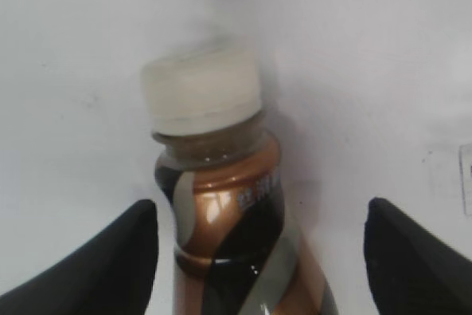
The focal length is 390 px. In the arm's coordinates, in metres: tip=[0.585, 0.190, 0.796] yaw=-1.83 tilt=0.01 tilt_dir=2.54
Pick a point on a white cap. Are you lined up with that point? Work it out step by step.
White cap: pixel (203, 94)
Where the gripper would land: (262, 227)
Offset right in the picture ≈ -0.015 m
Offset up in the picture ≈ 0.045 m
Picture right, in the arm's axes = (cos(yaw), sin(yaw)) = (cos(-1.83), sin(-1.83)) = (-0.256, -0.967)
Picture up, in the arm's axes = (-sin(yaw), cos(yaw)) = (0.967, -0.256)
Move = offset right × picture right + offset up × picture up = -0.015 × (-0.256, -0.967) + 0.045 × (0.967, -0.256) = (0.047, 0.003) m
Target = tip + move = (0.585, 0.190) + (0.047, 0.003) = (0.632, 0.193) m
Distance to move = √(0.047² + 0.003²) = 0.047 m
Lined up (within 0.02 m)? 0.047 ≥ 0.02, so no
